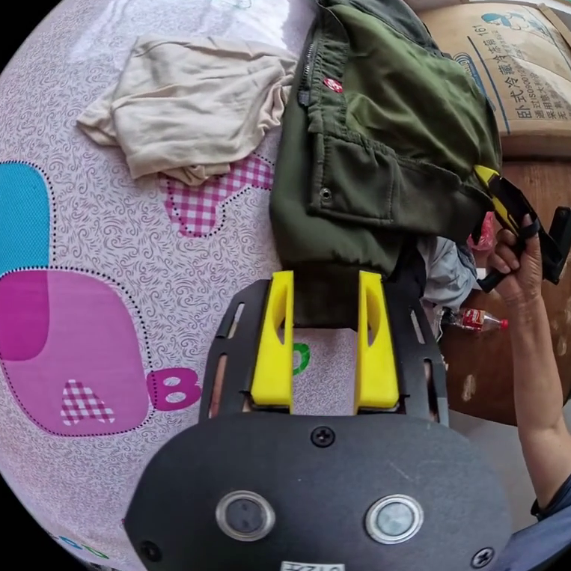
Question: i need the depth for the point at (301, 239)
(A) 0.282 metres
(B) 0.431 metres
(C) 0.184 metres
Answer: C

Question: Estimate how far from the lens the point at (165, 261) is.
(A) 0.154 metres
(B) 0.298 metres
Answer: A

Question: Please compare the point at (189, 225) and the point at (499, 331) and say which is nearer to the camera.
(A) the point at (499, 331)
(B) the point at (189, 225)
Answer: B

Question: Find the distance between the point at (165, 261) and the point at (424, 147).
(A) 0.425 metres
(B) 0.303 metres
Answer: B

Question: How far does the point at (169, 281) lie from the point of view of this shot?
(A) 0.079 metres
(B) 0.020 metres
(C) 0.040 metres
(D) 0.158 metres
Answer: D

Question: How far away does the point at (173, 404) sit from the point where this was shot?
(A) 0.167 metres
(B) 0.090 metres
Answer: A

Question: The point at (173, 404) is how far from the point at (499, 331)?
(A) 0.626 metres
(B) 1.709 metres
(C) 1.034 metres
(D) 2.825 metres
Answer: C

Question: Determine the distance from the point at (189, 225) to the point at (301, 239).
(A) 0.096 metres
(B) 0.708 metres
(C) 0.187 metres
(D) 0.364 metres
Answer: A

